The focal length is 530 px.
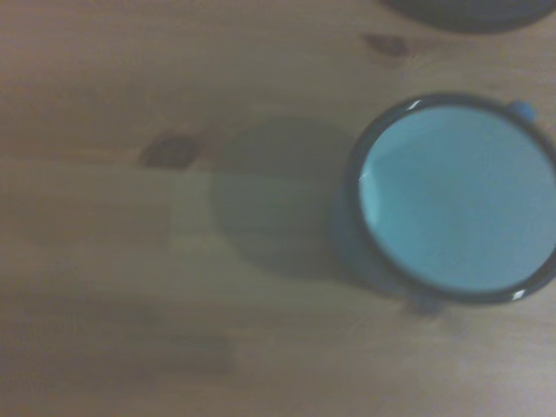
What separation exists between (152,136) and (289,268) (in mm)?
101

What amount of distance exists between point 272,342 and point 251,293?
0.088 ft

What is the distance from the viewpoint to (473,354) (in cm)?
27.5

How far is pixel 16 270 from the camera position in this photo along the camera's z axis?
10.53 inches

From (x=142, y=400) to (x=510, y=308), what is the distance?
7.56 inches

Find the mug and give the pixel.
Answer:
(456, 199)

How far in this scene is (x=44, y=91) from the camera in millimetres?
285

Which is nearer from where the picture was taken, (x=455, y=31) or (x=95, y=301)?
(x=95, y=301)

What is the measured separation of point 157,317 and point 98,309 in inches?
1.15

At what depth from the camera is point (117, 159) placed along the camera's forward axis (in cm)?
28.1

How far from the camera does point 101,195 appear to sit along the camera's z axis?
0.277 m

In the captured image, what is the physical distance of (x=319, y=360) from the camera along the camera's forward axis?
0.883 feet

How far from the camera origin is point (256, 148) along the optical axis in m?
0.287

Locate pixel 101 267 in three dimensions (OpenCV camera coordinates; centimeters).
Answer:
(-8.8, 2.8, 27.0)

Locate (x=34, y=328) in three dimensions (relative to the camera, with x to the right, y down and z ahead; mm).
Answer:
(-118, 58, 263)

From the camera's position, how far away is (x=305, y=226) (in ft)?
0.923
